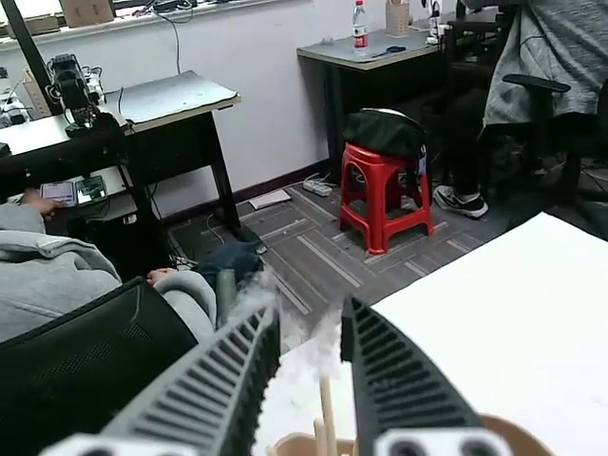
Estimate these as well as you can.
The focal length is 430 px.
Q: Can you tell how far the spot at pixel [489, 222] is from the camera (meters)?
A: 1.90m
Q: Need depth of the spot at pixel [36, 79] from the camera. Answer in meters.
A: 1.19m
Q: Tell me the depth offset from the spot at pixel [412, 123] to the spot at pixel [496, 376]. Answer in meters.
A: -1.29m
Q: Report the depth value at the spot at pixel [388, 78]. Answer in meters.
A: 2.21m
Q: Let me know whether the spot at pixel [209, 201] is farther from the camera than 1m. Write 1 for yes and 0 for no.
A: 1
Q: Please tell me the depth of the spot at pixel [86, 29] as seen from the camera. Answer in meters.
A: 1.68m
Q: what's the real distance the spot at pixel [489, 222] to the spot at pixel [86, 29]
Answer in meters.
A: 1.84m
